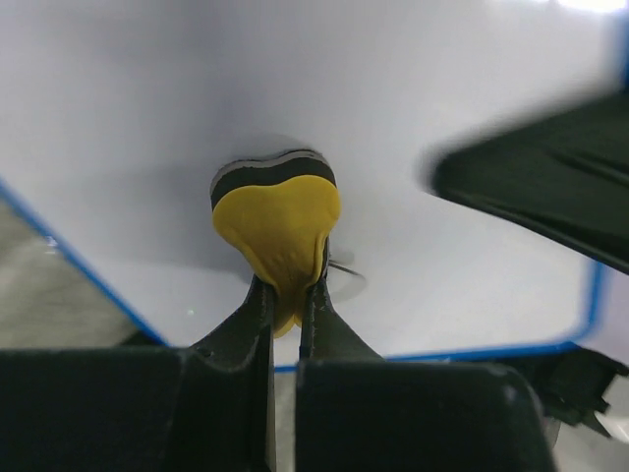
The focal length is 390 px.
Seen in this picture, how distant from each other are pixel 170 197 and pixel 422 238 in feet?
0.298

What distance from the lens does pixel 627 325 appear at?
0.483 m

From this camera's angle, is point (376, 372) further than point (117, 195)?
No

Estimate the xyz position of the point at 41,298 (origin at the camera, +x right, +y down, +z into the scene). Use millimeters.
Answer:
(-135, 30, 190)

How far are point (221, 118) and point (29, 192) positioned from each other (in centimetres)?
8.8

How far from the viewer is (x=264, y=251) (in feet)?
0.394

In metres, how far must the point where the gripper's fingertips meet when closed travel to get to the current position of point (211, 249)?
0.038

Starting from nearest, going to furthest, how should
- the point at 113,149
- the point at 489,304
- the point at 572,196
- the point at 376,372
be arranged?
the point at 376,372 → the point at 572,196 → the point at 113,149 → the point at 489,304

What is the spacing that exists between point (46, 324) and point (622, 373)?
21.13 inches

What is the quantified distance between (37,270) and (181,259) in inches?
3.20

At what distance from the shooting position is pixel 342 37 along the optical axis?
95 mm

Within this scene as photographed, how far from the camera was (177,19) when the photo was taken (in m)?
0.098

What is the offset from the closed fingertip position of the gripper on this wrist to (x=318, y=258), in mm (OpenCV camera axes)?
(8, -11, -26)

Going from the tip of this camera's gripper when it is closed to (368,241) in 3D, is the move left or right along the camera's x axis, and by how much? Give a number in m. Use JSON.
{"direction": "right", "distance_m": 0.026}

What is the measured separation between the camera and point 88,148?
5.05 inches

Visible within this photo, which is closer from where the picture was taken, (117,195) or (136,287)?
(117,195)

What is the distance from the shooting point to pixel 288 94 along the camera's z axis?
106 millimetres

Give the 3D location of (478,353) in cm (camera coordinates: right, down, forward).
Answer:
(7.7, 5.4, 17.9)

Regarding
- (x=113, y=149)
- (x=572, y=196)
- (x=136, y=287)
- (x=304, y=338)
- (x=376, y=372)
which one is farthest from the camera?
(x=136, y=287)

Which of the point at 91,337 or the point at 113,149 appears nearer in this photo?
the point at 113,149

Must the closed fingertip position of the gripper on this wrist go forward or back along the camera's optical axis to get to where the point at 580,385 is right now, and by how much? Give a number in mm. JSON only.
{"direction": "forward", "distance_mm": 276}

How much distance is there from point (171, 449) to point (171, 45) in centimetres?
10.2

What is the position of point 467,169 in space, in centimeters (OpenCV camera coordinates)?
(4.4, -2.0, 11.0)

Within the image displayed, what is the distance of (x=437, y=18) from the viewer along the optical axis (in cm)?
9.0

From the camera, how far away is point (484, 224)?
12.5 cm

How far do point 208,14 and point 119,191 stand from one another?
7.4 cm

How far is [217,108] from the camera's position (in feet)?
0.370
